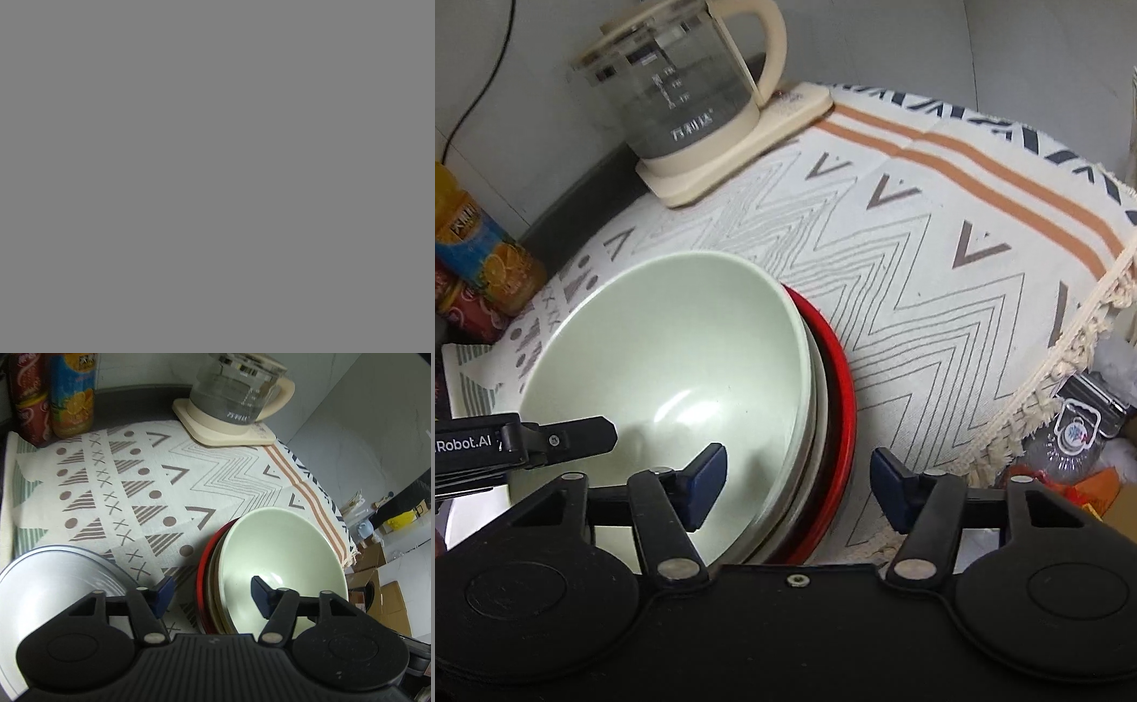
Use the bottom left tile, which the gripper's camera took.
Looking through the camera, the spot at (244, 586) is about 20.0cm away.
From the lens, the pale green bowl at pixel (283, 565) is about 21.0cm away.
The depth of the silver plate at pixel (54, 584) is 15.2cm.
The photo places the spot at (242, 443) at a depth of 37.4cm.
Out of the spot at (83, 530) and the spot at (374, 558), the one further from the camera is the spot at (374, 558).
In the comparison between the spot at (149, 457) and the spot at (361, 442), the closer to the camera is the spot at (149, 457).
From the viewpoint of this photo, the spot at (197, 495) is 28.6cm away.
